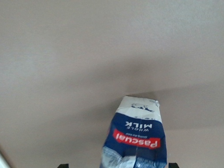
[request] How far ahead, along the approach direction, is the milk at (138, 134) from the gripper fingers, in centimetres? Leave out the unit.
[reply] 4.0
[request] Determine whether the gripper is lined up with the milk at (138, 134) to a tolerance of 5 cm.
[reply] Yes.
